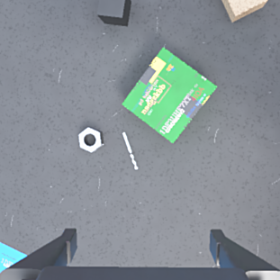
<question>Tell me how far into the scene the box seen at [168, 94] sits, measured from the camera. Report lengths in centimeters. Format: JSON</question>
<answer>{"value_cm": 41}</answer>
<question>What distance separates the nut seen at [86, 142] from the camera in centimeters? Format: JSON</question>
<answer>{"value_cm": 48}</answer>
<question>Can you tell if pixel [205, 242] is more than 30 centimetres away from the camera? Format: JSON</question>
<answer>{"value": true}</answer>
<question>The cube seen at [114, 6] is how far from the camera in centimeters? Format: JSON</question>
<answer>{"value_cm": 42}</answer>
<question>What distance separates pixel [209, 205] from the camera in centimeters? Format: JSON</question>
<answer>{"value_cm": 47}</answer>
